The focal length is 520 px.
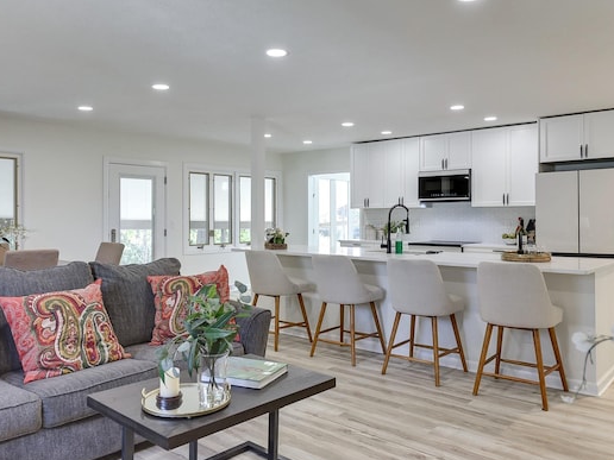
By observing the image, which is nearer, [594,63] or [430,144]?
[594,63]

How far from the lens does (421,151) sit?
7185 millimetres

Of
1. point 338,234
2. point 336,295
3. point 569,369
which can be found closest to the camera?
point 569,369

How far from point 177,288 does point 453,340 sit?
2.28 meters

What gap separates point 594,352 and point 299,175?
6.15 meters

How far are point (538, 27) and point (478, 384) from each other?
2.33 meters

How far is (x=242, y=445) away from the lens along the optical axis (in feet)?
8.74

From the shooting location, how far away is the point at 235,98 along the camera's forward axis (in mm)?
4996

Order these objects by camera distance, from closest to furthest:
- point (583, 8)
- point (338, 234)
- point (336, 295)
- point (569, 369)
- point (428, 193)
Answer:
point (583, 8) < point (569, 369) < point (336, 295) < point (428, 193) < point (338, 234)

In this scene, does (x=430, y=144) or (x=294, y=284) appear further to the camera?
(x=430, y=144)

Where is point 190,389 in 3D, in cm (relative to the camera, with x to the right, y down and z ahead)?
(-46, 63, 205)

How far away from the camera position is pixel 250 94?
484 cm

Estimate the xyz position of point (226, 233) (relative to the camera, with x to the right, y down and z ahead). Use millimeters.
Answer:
(-1294, 58, 8372)

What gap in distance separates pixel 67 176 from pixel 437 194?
476cm

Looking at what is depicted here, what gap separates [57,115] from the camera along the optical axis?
19.2 ft

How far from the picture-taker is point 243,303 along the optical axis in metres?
2.24

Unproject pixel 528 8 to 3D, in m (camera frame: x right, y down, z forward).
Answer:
(1.22, -1.22, 2.85)

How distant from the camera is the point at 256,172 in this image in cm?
587

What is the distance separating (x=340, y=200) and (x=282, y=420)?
21.0 feet

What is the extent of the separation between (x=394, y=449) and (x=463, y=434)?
0.46 m

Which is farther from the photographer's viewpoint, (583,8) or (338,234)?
(338,234)

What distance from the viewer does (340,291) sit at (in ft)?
14.1

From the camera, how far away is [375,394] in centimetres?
358
